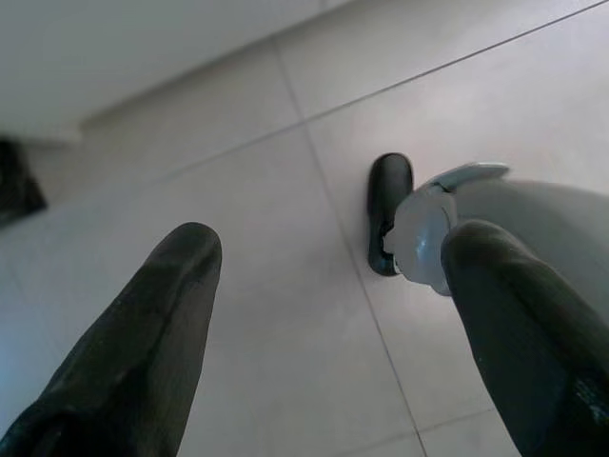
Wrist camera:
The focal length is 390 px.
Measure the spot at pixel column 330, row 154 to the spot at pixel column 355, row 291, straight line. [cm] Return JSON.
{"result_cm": 22.2}
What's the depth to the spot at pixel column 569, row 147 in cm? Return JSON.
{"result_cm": 59.4}
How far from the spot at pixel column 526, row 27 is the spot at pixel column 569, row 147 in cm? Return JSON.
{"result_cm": 19.3}
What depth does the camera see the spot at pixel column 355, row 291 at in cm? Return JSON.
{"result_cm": 62.7}
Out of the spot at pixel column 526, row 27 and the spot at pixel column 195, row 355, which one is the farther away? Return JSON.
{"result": "spot at pixel column 526, row 27"}
